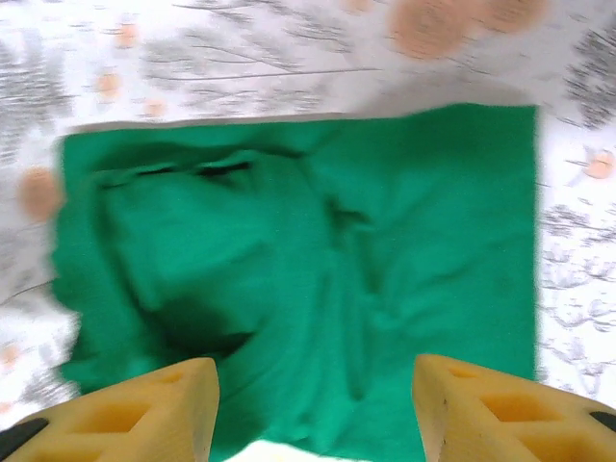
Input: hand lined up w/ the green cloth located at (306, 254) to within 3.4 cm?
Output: yes
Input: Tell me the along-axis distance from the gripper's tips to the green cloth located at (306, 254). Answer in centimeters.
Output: 9.9 cm
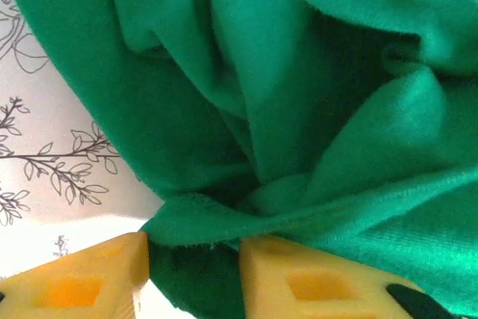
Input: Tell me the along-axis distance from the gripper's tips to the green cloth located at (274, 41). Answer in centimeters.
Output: 1.1 cm
